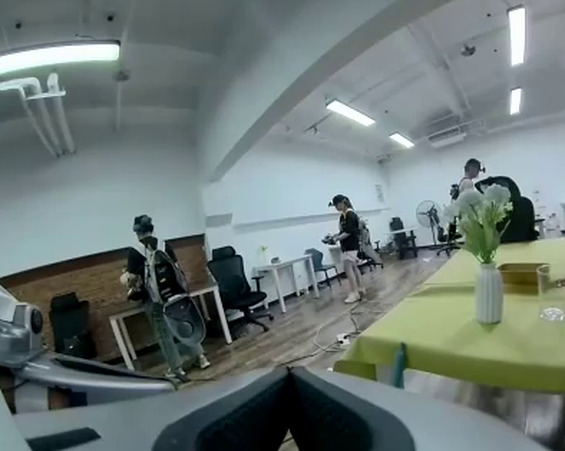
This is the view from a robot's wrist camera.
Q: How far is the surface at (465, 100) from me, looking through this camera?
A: 144.6 in
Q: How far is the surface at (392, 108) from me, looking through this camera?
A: 161.3 in
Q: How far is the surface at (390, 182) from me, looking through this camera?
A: 234.5 in
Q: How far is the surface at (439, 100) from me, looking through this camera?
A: 149.2 in
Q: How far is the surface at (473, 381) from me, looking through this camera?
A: 8.8 in
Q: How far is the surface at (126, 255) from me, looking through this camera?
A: 98.4 in
